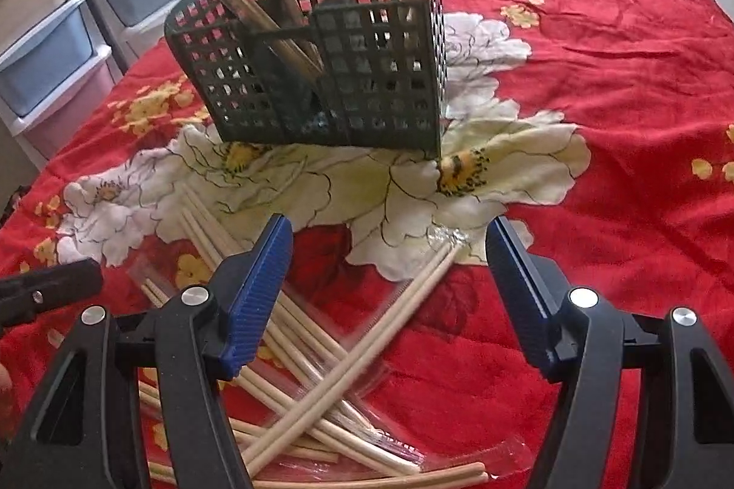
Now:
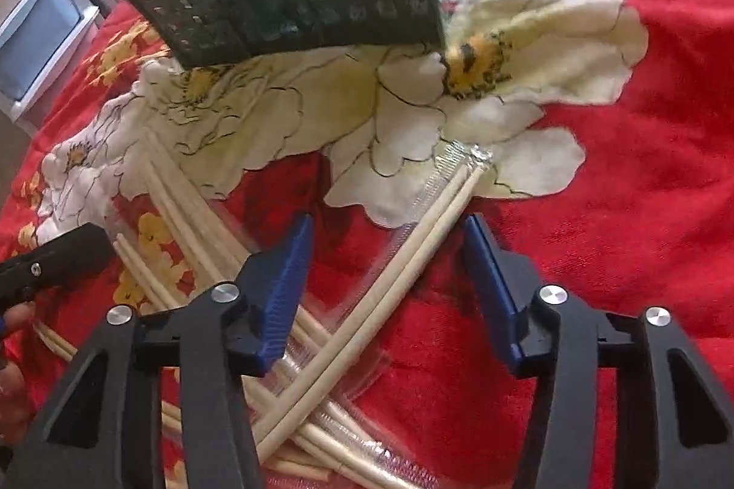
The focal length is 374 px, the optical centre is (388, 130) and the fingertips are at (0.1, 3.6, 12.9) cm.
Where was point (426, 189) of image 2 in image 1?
[421, 257]
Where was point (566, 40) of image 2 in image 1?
[529, 157]
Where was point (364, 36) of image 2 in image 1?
[380, 140]
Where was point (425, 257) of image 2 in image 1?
[418, 301]
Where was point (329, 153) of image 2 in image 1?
[350, 226]
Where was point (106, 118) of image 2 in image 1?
[140, 165]
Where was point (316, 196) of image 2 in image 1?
[340, 256]
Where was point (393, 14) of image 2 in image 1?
[405, 128]
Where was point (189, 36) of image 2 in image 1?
[234, 115]
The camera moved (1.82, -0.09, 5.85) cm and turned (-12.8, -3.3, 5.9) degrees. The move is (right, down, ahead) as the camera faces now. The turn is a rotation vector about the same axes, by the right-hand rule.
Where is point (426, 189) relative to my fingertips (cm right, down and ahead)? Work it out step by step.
Same point in image 1: (421, 257)
Lens distortion: too large to triangulate
Depth by eye ≈ 13.3 cm
Right of the camera = (x − centre x) × depth ÷ focal length = (426 − 388) × 13.3 ÷ 374 = 1.4 cm
Down from the camera = (y − centre y) × depth ÷ focal length = (189 − 130) × 13.3 ÷ 374 = 2.1 cm
Offset = (right, down, depth) − fingertips = (1.4, 2.1, 13.3) − (0.1, 3.6, 12.9) = (1.3, -1.5, 0.4) cm
Between the fingers? maybe
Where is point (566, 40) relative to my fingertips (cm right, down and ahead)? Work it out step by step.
Same point in image 1: (529, 157)
Lens distortion: too large to triangulate
Depth by eye ≈ 14.2 cm
Right of the camera ≈ 7.5 cm
Down from the camera ≈ -3.8 cm
Offset = (right, down, depth) − fingertips = (7.5, -3.8, 14.2) − (0.1, 3.6, 12.9) = (7.4, -7.4, 1.3) cm
Between the fingers? no
